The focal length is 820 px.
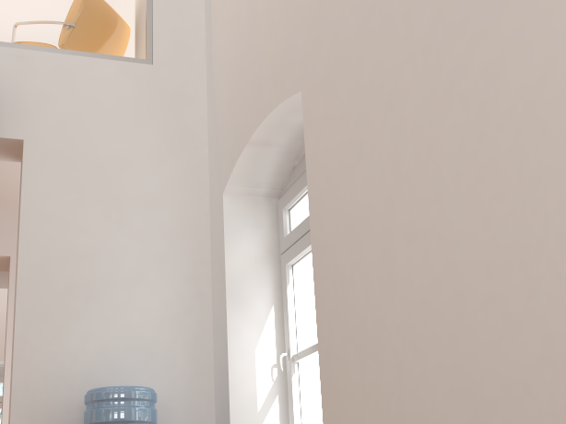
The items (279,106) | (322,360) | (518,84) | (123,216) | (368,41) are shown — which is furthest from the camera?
(123,216)

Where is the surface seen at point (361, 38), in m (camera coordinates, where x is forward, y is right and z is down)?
(3.05, 0.29, -0.64)

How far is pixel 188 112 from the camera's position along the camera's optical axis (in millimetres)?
5229

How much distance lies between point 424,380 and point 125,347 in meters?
2.54

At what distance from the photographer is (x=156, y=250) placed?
15.9ft

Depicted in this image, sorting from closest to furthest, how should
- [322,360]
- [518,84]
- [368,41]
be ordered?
[518,84] → [368,41] → [322,360]

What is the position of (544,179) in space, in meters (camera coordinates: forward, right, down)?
(1.98, 0.63, -0.08)

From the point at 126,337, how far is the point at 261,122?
58.3 inches

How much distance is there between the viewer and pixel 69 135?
16.1ft

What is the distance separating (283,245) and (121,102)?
54.8 inches

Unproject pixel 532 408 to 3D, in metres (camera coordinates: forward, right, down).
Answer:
(1.96, 0.60, 0.47)

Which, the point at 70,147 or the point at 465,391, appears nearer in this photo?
the point at 465,391

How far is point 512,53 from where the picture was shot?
2.14m

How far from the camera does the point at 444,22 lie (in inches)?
97.6

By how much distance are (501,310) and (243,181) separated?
2.76 m

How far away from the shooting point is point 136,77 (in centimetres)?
519

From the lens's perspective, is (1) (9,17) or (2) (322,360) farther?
(1) (9,17)

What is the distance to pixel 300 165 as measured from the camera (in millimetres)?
4582

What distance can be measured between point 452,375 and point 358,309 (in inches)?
26.1

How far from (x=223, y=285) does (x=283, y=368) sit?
1.90 ft

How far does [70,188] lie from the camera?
4803mm

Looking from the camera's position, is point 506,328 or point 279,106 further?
point 279,106

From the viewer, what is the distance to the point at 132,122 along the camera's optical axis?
5.08 meters
